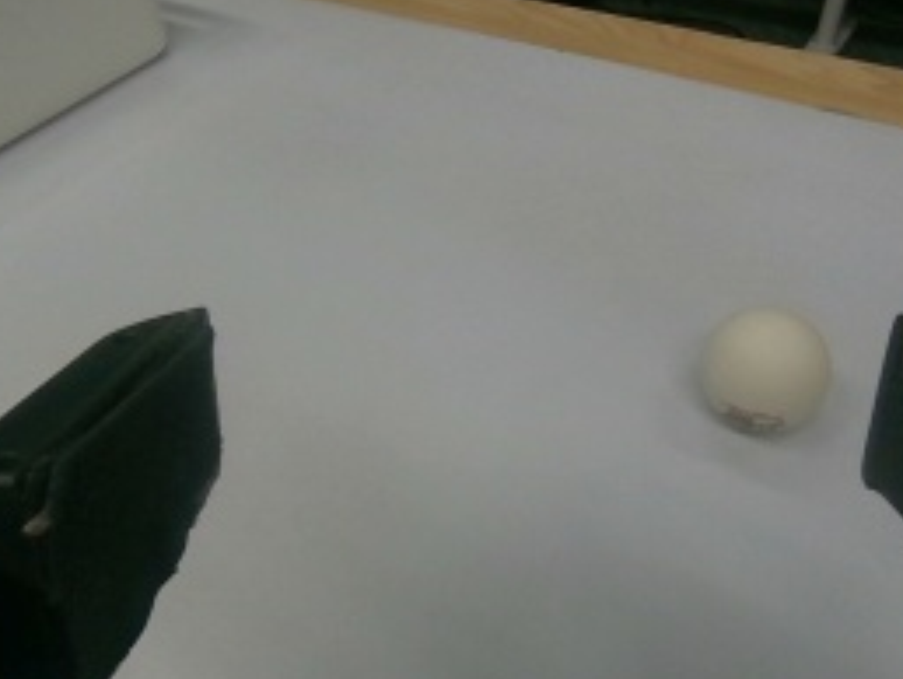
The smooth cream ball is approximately 0.04 m in width.
